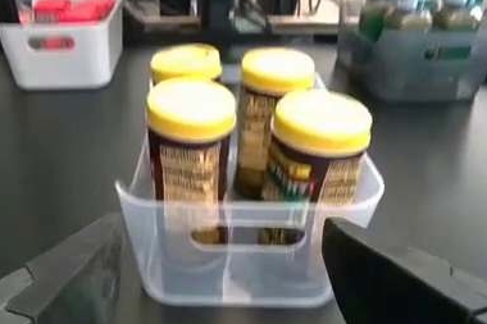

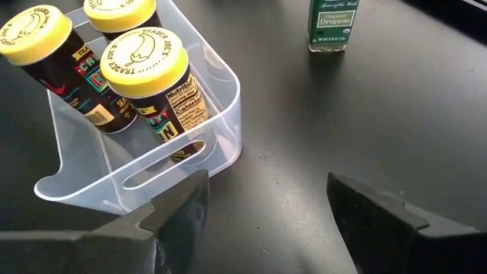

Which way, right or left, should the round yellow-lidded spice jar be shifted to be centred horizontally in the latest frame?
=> Right
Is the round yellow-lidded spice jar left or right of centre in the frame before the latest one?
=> Right
